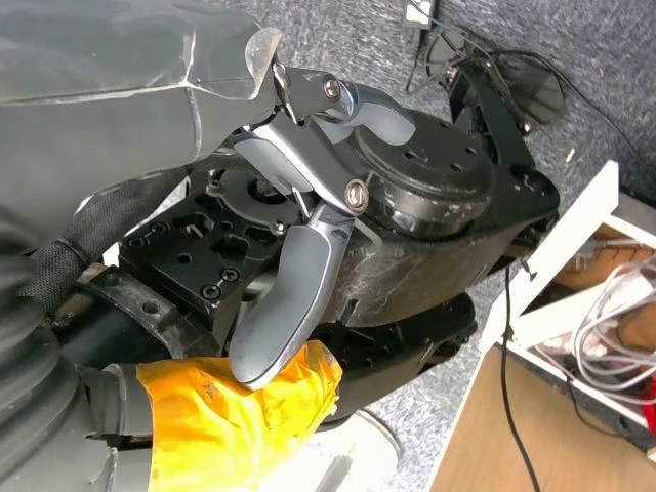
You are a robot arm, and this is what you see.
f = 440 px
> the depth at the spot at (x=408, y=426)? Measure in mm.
Around 1395 millimetres.
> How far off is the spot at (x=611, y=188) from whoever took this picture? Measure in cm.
Around 64.9 centimetres.
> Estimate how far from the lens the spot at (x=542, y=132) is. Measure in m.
Around 0.738 metres.
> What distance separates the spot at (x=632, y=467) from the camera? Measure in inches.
Around 35.4 inches.
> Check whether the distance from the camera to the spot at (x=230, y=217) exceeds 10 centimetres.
Yes.
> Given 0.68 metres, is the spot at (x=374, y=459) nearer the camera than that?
No.
